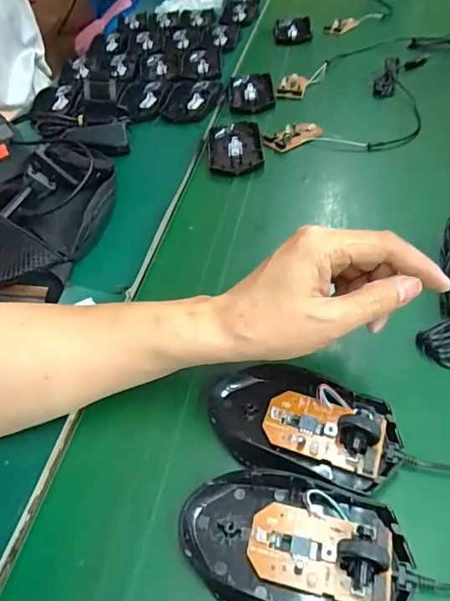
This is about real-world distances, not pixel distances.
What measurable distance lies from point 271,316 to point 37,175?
34.5cm

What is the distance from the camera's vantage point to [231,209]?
1.768 feet

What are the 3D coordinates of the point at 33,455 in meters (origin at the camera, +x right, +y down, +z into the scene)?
(-0.119, 0.096, 0.294)

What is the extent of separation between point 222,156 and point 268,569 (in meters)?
0.415

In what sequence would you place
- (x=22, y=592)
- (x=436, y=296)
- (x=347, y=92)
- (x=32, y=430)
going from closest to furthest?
(x=22, y=592) < (x=32, y=430) < (x=436, y=296) < (x=347, y=92)

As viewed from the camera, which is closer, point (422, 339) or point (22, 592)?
point (22, 592)

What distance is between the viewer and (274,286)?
0.257 m

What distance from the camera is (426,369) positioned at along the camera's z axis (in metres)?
0.328

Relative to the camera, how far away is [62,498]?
287 millimetres

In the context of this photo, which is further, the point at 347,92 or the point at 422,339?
the point at 347,92

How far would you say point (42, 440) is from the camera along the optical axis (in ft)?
0.983

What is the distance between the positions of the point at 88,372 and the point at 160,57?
65.7 cm

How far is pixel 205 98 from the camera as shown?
0.628 meters

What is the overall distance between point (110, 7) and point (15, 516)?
59.97 inches

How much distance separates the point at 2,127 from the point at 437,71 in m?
0.598

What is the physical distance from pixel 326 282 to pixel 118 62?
693mm

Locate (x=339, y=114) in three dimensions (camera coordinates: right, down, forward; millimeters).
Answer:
(151, -245, 602)

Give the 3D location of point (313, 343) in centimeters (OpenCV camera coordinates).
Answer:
(4.8, 2.3, 25.7)

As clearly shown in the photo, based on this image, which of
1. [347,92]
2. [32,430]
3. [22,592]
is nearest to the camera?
[22,592]

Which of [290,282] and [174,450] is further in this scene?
[174,450]

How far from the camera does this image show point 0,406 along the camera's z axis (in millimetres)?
283

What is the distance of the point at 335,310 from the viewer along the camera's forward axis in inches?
9.92

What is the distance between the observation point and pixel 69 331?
0.282m
